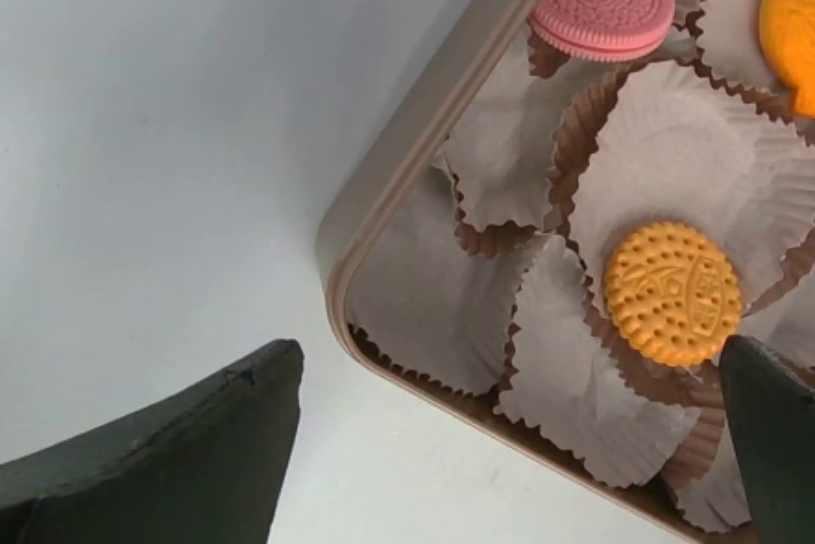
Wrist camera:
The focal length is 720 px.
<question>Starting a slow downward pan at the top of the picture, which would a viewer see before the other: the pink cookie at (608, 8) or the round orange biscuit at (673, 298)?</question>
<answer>The pink cookie.</answer>
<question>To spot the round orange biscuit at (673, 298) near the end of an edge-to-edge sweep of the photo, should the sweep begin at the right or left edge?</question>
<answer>Left.</answer>
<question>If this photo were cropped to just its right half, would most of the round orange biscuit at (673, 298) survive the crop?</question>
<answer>Yes.</answer>
